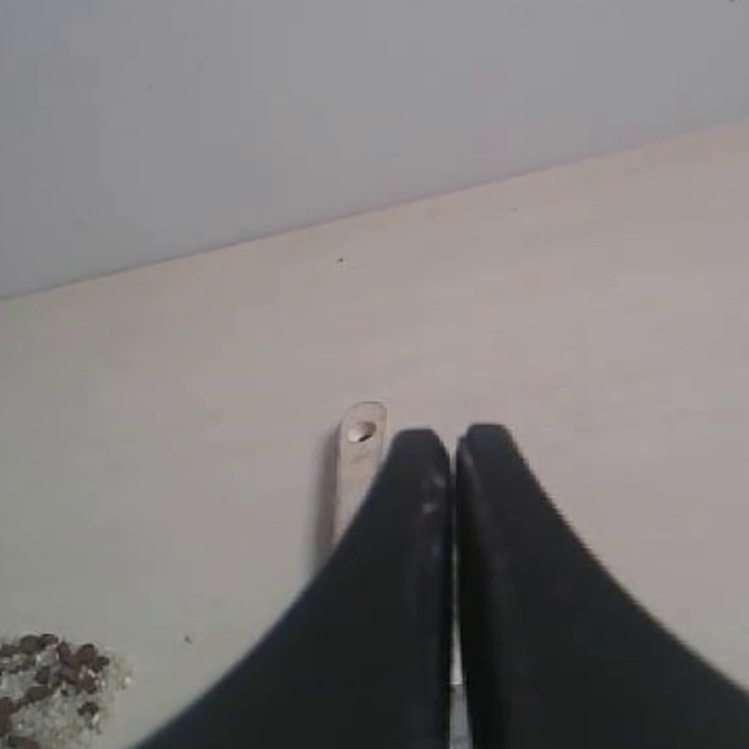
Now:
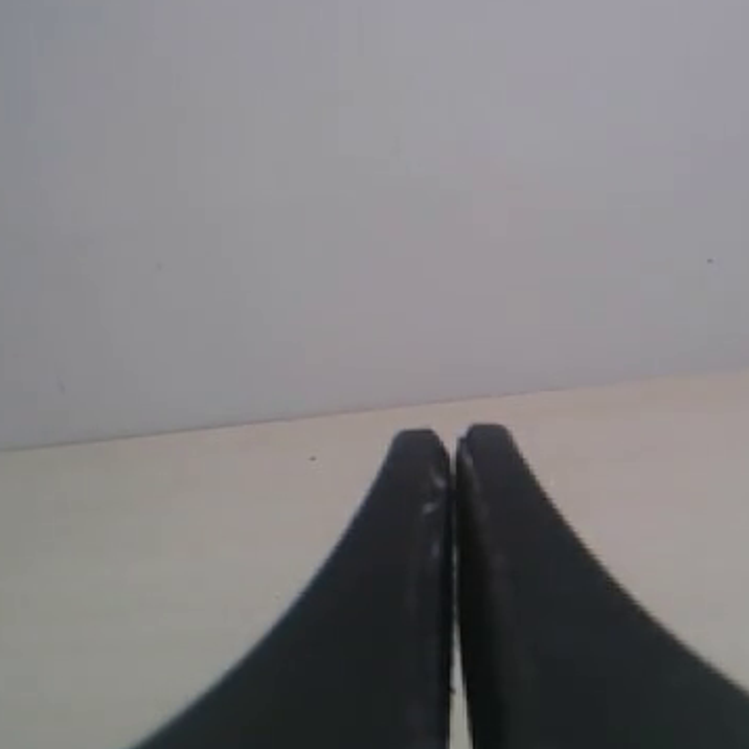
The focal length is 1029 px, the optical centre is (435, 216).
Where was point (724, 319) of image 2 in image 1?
out of view
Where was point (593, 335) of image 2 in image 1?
[611, 102]
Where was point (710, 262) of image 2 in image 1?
[729, 6]
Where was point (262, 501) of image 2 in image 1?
[292, 310]
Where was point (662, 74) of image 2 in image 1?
out of view
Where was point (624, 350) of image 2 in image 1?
[645, 113]
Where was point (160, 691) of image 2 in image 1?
[213, 500]
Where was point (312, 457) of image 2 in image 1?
[337, 261]
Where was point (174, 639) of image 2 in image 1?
[221, 450]
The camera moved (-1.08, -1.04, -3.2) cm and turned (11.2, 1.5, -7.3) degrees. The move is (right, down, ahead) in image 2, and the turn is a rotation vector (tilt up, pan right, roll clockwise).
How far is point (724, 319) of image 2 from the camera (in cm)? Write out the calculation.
In image 1: out of view, so can't triangulate
Estimated depth ≈ 67.7 cm
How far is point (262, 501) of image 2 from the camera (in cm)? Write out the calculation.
In image 1: (292, 310)
Lens distortion: small
Without the rotation = (292, 310) rotated by (-11.2, -1.5, 7.3) degrees = (234, 498)
Disparity in x = 234 - 262 = -28 px
Pixels from centre = 234 - 435 = -201 px
Depth = (focal length × move right - pixels from centre × move ahead) / disparity = (1029 × (-1.08) - (-201) × (-3.2)) / (-28) = (-1111.32 - 643.2) / (-28) = -1754.52 / (-28) = 62.7 cm
